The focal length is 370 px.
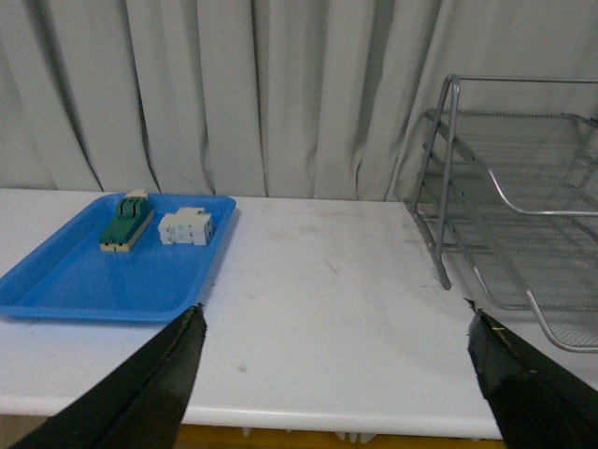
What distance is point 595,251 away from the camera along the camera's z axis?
1.947 ft

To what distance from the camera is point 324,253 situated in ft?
1.96

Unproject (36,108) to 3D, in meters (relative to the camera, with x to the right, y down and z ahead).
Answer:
(-0.465, -0.215, 0.655)

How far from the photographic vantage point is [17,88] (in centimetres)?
65.4

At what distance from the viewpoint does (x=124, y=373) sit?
0.236 ft

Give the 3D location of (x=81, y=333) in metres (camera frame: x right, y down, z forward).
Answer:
(-0.261, 0.124, 0.444)

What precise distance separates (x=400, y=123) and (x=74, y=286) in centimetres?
57.8

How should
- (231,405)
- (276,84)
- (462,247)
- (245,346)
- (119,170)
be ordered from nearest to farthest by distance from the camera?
(231,405), (245,346), (462,247), (276,84), (119,170)

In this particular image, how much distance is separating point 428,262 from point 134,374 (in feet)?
1.83

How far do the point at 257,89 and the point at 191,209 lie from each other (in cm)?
23.5

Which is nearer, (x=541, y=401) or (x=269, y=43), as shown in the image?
(x=541, y=401)

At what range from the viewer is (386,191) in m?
0.74

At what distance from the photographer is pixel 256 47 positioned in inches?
23.91

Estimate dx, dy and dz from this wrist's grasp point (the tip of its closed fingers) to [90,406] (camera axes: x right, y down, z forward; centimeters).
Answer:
(-4.5, 0.9, -3.8)

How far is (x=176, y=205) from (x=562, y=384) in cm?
70.7

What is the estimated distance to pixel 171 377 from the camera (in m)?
0.08

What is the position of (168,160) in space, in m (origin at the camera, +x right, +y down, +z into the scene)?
(-0.252, -0.135, 0.721)

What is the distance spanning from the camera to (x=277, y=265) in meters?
0.57

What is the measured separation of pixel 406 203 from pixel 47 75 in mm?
684

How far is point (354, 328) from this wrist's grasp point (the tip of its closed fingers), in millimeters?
374

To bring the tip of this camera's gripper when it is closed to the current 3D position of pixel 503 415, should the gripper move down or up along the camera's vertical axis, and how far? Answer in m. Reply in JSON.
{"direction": "down", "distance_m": 0.021}

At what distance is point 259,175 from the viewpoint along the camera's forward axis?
0.73m

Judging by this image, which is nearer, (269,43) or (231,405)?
(231,405)

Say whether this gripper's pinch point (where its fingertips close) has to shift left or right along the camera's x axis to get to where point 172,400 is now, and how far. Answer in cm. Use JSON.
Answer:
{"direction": "left", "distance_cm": 3.7}

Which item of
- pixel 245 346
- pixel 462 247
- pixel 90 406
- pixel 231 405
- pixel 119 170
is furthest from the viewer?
pixel 119 170

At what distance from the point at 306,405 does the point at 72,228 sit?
478mm
